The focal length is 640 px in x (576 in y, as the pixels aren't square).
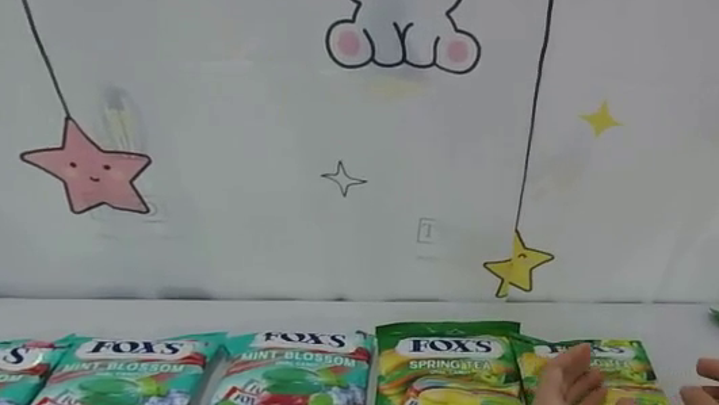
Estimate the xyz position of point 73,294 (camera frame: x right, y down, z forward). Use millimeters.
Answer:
(-281, 106, 691)

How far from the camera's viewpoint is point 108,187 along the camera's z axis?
60.8 cm

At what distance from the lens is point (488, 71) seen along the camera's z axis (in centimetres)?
51.8

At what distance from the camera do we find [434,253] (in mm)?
622

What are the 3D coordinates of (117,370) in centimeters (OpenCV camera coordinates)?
(-19.7, 15.5, 54.8)

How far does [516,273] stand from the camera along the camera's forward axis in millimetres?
635

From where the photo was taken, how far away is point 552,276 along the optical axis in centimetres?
63.7

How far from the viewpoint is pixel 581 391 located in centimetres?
48.2

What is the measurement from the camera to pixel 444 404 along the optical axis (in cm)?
49.7

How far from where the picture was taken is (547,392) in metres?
0.44

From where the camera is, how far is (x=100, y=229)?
0.64 meters

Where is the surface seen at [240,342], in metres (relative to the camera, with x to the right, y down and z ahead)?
(-0.106, 0.139, 0.582)
